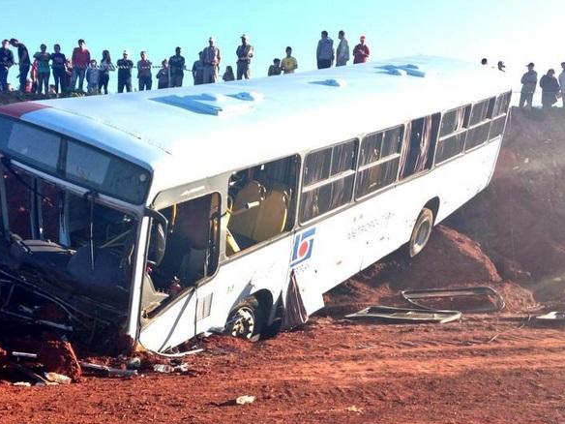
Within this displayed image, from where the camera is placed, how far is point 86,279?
25.7 ft

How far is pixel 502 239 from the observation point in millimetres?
16242

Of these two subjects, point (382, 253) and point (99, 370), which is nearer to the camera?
point (99, 370)

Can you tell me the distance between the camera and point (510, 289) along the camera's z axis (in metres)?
14.1

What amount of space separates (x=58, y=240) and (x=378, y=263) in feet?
21.9

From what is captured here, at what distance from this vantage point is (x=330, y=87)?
11.8 meters

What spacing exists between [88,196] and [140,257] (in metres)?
0.80

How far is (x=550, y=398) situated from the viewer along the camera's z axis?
27.3 feet

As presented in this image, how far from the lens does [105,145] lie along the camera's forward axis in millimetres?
7602

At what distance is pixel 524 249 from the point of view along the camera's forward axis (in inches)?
626

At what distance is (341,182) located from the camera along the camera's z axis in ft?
34.5

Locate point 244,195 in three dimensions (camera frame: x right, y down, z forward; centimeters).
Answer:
(-47, -21, 945)

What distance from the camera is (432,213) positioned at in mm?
14451

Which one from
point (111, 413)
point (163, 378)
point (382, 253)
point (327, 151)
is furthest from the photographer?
point (382, 253)

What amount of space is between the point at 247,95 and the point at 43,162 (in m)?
3.17

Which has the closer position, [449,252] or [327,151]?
[327,151]

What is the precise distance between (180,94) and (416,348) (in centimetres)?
461

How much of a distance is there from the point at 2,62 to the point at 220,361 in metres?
13.6

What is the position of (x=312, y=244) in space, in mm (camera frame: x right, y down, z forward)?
(395, 433, 10245)

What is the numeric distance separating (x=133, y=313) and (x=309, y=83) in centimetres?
568

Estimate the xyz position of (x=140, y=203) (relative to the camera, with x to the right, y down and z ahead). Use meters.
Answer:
(-1.35, -0.08, 7.30)

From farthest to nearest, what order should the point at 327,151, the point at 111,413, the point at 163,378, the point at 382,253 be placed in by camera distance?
the point at 382,253, the point at 327,151, the point at 163,378, the point at 111,413

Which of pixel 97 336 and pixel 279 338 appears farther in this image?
pixel 279 338
